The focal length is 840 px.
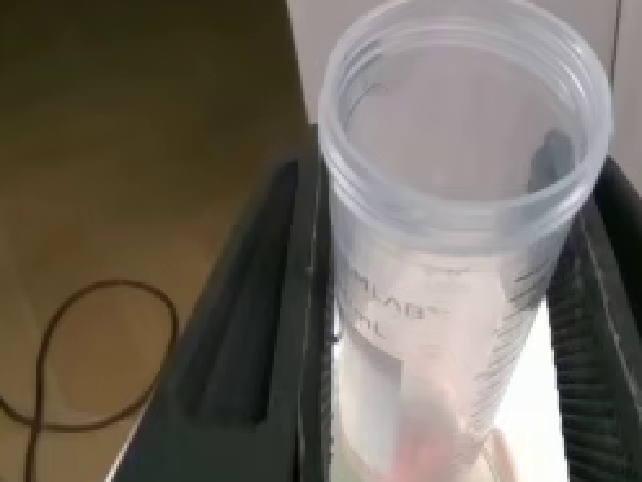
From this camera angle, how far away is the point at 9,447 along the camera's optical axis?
4.117ft

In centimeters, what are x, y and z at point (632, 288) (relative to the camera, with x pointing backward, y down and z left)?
(-9.5, 0.5, -3.6)

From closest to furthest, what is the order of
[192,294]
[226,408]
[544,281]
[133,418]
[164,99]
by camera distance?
[226,408] < [544,281] < [133,418] < [192,294] < [164,99]

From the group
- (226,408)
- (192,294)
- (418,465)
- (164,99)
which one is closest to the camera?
(226,408)

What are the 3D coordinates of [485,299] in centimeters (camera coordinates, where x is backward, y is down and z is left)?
(-10.5, 0.7, -2.1)

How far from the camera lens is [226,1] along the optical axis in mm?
2075

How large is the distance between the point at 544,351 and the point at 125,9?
6.578ft

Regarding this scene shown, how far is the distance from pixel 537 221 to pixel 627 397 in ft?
0.072

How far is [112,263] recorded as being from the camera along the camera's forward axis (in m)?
1.487

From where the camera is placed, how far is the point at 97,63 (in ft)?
6.425

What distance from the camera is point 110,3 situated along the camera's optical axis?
7.039 ft

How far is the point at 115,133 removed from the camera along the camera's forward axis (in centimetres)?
174.7

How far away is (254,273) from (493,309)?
0.103 ft

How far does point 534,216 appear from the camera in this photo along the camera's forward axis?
0.093 metres

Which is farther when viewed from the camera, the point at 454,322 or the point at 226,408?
the point at 454,322

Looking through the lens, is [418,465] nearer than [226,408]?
No

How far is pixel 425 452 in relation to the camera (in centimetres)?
13.8

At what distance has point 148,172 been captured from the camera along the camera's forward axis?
5.412 feet

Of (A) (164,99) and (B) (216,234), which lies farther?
(A) (164,99)

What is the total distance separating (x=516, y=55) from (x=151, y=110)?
1.749 meters

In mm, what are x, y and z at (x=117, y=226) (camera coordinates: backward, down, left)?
(-1551, -28, 370)

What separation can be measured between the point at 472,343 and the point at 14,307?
1441mm
